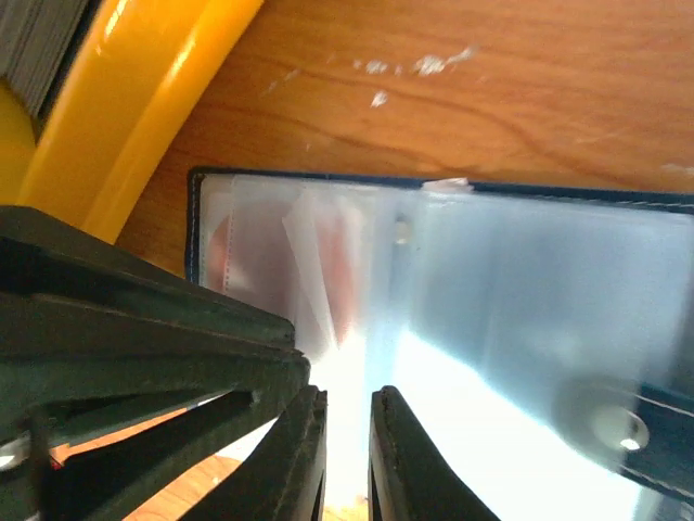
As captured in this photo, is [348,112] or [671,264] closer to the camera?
[671,264]

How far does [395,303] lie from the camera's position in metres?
0.12

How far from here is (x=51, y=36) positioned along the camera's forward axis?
0.15 meters

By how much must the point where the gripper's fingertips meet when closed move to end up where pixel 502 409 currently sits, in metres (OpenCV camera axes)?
(0.039, 0.006, 0.013)

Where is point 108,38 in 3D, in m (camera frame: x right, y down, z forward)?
(-0.059, -0.055, 0.105)

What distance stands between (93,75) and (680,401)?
156 millimetres

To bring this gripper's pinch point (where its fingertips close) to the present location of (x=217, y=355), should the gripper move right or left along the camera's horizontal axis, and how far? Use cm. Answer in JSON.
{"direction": "left", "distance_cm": 3.0}

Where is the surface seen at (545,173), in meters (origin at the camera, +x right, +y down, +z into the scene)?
(0.050, -0.021, 0.106)

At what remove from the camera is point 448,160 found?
11.6 cm

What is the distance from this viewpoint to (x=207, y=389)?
9.4cm

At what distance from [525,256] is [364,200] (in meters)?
0.05

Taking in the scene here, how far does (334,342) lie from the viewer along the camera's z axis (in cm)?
13.0

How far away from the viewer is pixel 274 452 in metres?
0.06

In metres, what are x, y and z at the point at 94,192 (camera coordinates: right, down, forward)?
(-0.075, -0.020, 0.125)

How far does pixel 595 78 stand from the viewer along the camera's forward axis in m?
0.10

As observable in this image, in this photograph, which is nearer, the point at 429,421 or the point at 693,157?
the point at 693,157

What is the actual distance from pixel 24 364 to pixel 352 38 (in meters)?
0.11

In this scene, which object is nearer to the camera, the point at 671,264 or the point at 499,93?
the point at 671,264

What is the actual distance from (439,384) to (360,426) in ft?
0.10

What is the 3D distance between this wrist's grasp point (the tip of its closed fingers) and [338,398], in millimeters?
39

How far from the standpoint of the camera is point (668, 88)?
0.09m

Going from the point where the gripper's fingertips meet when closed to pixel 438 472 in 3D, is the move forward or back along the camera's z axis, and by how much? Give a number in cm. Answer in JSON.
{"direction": "back", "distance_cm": 3.8}

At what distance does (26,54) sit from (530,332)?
7.81 inches

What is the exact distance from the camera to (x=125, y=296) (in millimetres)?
103

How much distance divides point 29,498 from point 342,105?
12.1 cm
